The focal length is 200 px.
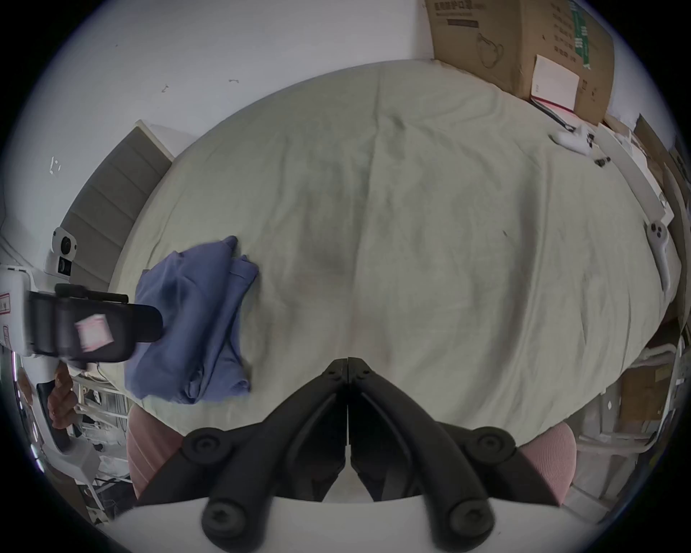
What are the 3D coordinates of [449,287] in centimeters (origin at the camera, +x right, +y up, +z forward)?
(7.9, -0.8, 14.3)

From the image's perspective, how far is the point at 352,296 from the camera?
0.528ft

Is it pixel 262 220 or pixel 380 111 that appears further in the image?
pixel 380 111

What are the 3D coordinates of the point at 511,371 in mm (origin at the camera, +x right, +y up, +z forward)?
(119, -67, 104)

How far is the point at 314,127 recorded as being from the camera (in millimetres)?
309

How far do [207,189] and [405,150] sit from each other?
376 millimetres

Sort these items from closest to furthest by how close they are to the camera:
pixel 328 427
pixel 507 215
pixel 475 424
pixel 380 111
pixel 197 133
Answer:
pixel 328 427, pixel 475 424, pixel 507 215, pixel 380 111, pixel 197 133

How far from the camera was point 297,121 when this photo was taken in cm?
35.1

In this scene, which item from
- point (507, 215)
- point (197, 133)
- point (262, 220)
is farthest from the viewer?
point (197, 133)

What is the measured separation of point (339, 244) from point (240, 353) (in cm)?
13.8

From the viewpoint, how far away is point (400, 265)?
16.1 cm

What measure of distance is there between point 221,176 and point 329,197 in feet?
0.958

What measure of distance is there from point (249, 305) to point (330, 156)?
0.707 ft

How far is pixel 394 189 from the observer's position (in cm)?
19.5

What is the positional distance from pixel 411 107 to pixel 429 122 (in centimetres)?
7.7

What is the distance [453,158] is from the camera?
194 millimetres

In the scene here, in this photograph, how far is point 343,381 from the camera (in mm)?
82

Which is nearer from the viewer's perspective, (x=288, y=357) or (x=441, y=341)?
(x=441, y=341)

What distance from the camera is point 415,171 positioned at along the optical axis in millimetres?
198

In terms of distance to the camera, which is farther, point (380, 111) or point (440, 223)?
point (380, 111)

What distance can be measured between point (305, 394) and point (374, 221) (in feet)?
0.511

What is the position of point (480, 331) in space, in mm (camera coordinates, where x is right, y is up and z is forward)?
(97, -39, 123)

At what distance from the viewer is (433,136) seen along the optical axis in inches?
8.63
